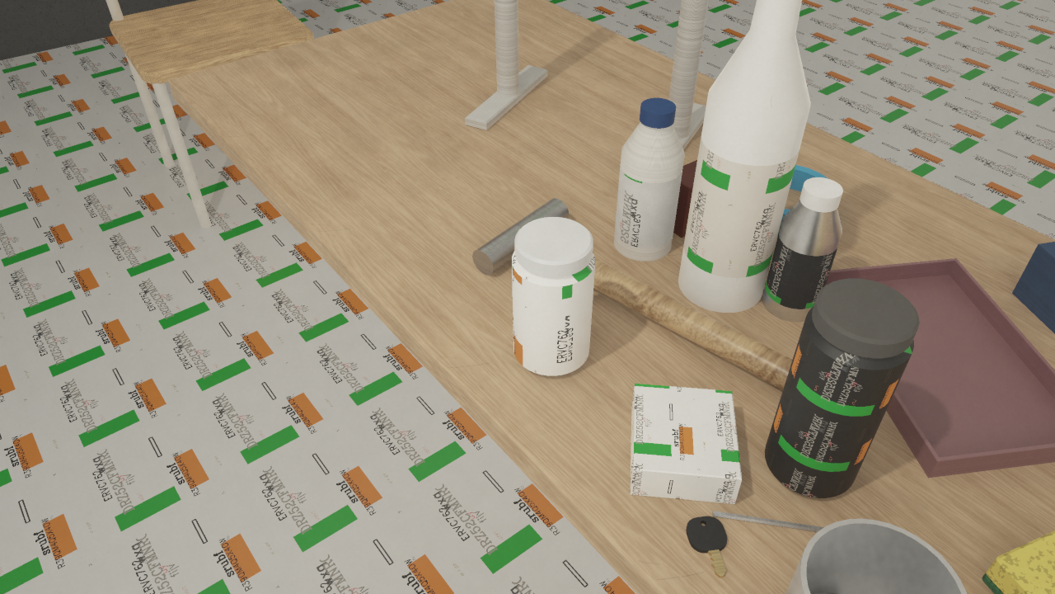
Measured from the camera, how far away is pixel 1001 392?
61.7 cm

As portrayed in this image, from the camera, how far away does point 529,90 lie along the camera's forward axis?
3.282 feet

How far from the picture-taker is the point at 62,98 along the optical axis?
2.773m

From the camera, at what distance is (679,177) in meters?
0.700

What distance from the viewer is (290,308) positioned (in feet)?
6.371

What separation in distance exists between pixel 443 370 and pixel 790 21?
1.210 feet

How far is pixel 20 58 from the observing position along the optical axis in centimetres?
302.3

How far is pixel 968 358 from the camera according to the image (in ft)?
2.116

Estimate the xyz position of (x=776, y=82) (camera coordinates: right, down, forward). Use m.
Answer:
(0.178, -0.153, 0.560)

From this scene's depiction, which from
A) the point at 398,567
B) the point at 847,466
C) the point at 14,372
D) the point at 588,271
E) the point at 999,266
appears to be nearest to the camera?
the point at 847,466

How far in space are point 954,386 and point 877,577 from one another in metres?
0.223

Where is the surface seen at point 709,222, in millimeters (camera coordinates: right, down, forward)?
(148, -61, 642)

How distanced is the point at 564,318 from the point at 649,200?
0.172 metres

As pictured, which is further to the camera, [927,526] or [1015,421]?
[1015,421]

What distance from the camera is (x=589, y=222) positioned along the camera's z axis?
794 millimetres

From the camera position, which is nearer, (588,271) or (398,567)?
(588,271)

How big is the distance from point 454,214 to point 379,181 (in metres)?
0.107
